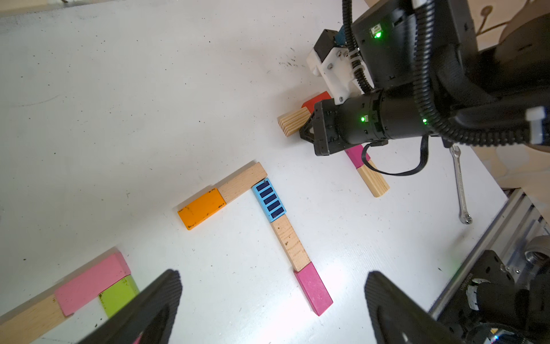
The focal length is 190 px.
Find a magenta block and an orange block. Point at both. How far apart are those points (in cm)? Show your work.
Magenta block: pixel (312, 293), depth ~ 26.6 cm
Orange block: pixel (202, 208), depth ~ 26.1 cm
Difference across the image ~ 18.9 cm
Depth difference = 26.6 - 26.1 = 0.5 cm
Total distance = sqrt(difference across the image**2 + depth difference**2) = sqrt(18.9**2 + 0.5**2) = 18.9 cm
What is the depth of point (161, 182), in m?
0.27
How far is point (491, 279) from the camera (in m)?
0.35
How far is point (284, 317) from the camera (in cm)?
26.2
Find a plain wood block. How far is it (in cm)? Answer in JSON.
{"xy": [290, 243], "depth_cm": 27.7}
